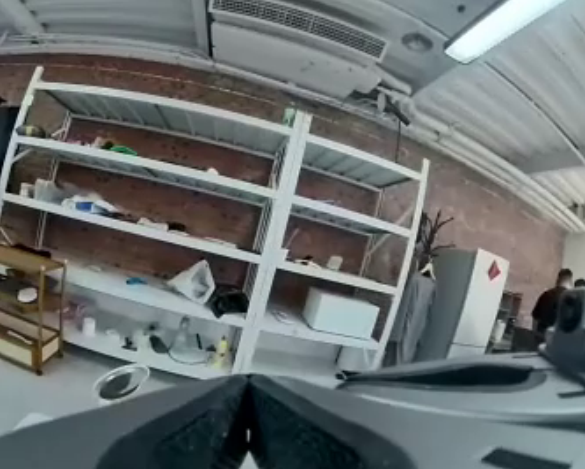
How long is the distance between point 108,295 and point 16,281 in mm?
804

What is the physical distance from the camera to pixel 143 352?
4.898ft

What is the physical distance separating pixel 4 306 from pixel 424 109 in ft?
13.743

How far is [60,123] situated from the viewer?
1.789 metres

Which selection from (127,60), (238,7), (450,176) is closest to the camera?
(238,7)

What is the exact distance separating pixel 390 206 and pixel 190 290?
2.002 metres

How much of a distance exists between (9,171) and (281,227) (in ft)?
6.431

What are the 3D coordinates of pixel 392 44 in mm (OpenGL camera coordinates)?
(835, 1499, -1864)

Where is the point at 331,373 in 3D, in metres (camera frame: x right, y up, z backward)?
(0.369, -1.214, -2.181)

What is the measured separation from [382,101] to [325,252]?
1.321 m

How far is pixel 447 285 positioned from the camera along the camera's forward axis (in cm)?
230.8

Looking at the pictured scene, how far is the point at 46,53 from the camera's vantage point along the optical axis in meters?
1.705

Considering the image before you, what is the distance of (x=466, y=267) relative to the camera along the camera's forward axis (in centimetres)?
218.1

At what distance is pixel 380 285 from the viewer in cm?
186.8

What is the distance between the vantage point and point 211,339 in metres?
2.065

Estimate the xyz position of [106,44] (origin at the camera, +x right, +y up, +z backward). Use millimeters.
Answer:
(-1619, 1797, -1781)

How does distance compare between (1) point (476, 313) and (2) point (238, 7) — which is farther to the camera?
(1) point (476, 313)

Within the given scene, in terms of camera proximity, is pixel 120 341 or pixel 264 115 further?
pixel 264 115

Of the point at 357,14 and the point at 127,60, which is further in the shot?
the point at 127,60

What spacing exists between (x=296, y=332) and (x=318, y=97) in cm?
193.6

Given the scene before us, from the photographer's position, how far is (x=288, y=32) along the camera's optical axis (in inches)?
66.10

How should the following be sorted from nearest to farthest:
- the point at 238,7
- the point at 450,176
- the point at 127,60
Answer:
the point at 238,7, the point at 127,60, the point at 450,176

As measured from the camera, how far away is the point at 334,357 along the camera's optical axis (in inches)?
96.37
